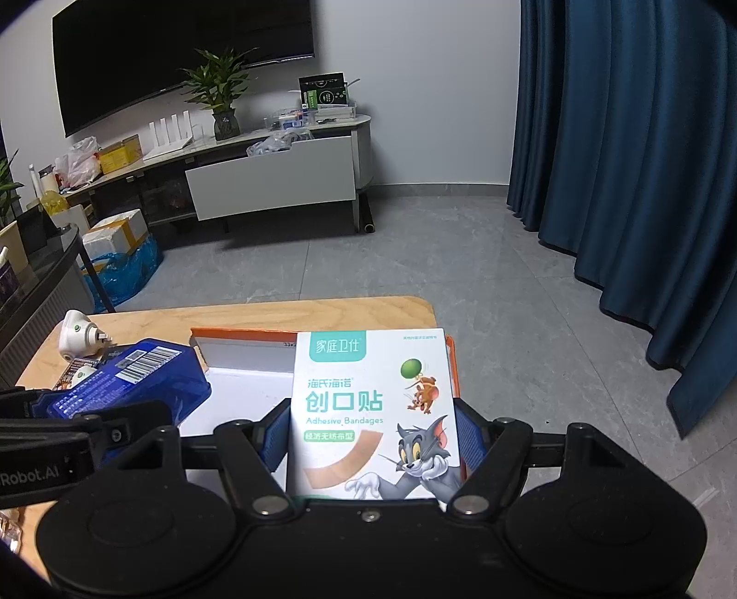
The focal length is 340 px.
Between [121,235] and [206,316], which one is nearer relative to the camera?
[206,316]

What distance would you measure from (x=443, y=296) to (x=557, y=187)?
655 millimetres

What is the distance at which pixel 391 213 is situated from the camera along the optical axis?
59.37 inches

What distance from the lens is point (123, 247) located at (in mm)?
1064

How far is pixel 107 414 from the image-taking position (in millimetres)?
108

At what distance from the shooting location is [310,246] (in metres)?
1.31

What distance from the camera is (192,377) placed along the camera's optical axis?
0.542 feet

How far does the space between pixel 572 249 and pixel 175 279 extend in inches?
62.50

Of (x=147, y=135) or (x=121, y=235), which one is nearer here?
(x=121, y=235)

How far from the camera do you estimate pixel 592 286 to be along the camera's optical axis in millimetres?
1045

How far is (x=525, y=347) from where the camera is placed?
33.30 inches

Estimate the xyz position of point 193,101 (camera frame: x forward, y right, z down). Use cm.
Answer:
(104.6, -72.5, -90.9)

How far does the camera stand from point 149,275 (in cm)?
121.4

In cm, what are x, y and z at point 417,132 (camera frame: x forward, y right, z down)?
(142.6, 21.8, -90.2)

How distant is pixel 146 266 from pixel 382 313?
4.195ft

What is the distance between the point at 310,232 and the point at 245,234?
0.31 metres

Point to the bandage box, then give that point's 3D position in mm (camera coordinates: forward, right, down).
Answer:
(376, 410), at (126, 2, 32)

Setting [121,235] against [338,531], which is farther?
[121,235]
